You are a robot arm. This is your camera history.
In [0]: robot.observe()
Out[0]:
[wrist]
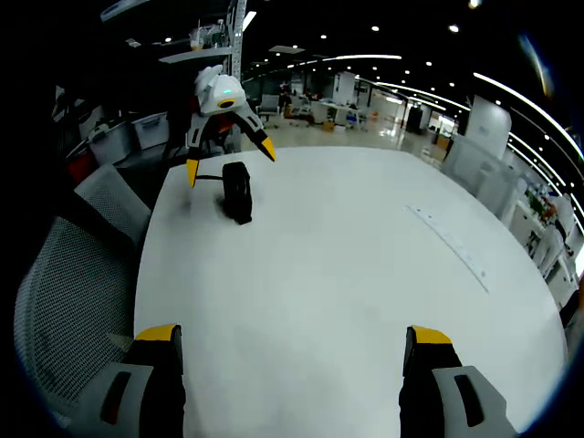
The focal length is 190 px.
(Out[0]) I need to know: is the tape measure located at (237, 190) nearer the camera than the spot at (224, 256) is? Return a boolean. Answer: false
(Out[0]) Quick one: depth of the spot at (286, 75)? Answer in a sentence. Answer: The spot at (286, 75) sits about 403.4cm away.
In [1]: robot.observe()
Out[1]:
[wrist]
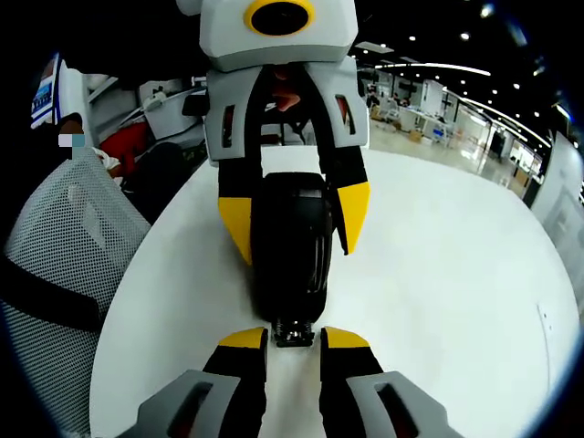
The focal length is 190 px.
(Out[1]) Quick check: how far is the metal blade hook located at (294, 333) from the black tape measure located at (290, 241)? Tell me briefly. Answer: Around 6.2cm, point to point.
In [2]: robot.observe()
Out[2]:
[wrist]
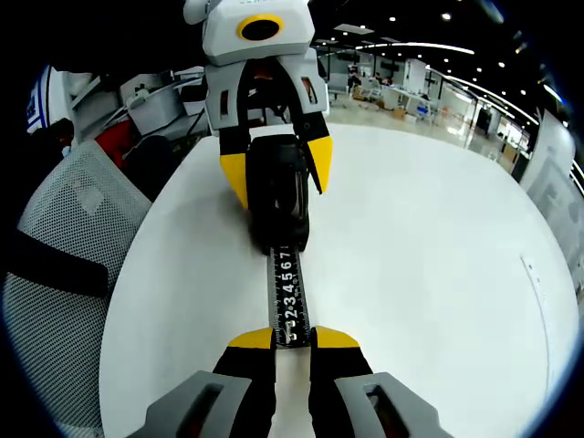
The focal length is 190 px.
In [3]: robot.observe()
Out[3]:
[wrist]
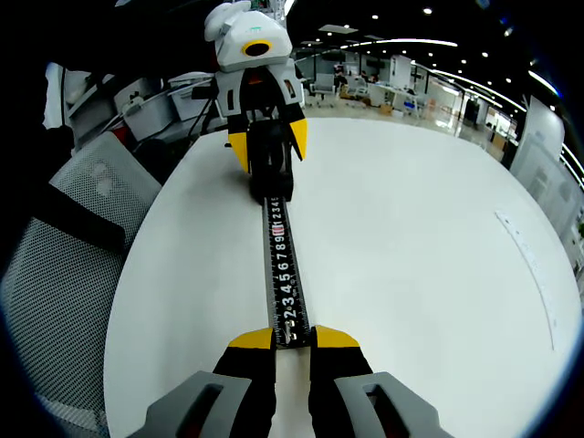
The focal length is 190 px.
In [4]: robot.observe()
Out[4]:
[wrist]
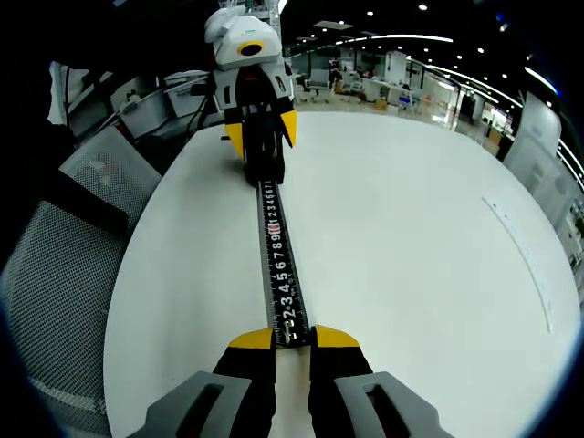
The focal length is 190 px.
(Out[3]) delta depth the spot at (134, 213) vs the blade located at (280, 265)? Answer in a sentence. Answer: The spot at (134, 213) is farther by 8.3cm.
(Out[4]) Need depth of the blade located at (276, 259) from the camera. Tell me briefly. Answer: Depth: 15.8cm.
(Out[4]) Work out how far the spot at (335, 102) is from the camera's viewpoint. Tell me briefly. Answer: Looks like 310.8cm.
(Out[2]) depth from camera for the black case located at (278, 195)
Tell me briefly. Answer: Approximately 13.9cm.
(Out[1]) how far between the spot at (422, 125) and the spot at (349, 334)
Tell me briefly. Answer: Best guess: 441.0cm.
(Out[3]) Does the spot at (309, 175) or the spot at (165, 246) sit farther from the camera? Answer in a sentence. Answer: The spot at (309, 175) lies farther out.
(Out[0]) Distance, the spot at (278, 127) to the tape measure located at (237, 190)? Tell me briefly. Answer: roughly 401.4cm
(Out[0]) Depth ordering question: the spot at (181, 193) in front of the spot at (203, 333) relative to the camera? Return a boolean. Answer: false
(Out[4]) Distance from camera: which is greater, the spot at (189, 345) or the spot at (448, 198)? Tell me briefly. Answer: The spot at (448, 198), by depth.
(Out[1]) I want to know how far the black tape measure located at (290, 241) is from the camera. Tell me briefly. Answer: 9.9cm, roughly.
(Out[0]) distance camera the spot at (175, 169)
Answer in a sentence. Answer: I'd estimate 51.0cm.
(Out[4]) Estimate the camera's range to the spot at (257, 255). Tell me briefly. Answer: Roughly 17.2cm.
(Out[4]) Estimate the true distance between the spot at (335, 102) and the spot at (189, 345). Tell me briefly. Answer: About 410.4cm.
